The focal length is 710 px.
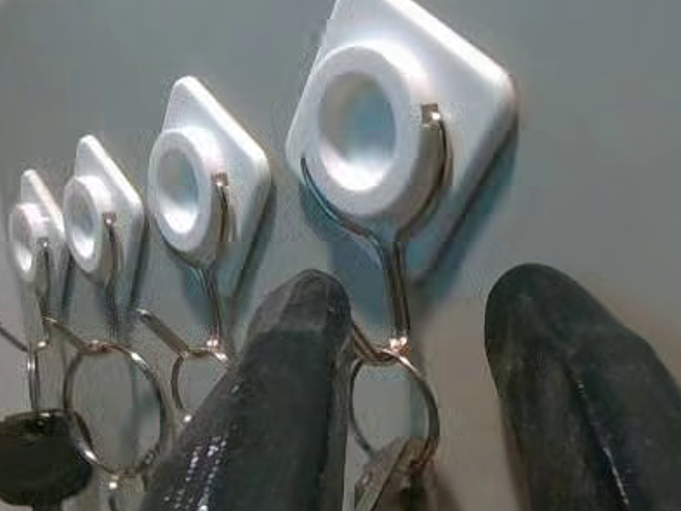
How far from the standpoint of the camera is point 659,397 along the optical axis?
6.8 cm

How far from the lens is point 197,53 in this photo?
174 mm

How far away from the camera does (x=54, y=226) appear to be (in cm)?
25.3

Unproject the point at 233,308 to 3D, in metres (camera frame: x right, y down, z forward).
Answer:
(-0.026, 0.013, 0.174)

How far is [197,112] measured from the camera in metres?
0.17

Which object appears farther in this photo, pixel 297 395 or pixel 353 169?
pixel 353 169

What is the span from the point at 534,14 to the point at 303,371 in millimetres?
63

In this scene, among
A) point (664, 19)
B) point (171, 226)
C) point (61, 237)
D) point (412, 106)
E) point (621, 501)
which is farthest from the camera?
point (61, 237)

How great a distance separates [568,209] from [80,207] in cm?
17.1

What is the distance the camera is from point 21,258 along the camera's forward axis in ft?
0.90

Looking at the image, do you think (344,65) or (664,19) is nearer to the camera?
(664,19)

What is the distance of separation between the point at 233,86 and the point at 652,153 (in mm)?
103

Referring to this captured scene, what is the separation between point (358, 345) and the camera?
0.14 m

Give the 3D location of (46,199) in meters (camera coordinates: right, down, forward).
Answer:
(-0.107, -0.020, 0.262)

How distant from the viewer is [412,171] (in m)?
0.11

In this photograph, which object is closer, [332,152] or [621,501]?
[621,501]

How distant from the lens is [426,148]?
0.11 m

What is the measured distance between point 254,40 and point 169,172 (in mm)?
43

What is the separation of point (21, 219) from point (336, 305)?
0.21 meters

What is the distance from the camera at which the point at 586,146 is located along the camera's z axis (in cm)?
9.6

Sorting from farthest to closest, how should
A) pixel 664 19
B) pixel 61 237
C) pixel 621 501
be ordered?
pixel 61 237
pixel 664 19
pixel 621 501

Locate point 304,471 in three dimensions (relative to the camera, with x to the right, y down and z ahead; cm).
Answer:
(-0.3, 1.9, 6.2)

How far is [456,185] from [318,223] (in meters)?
0.04
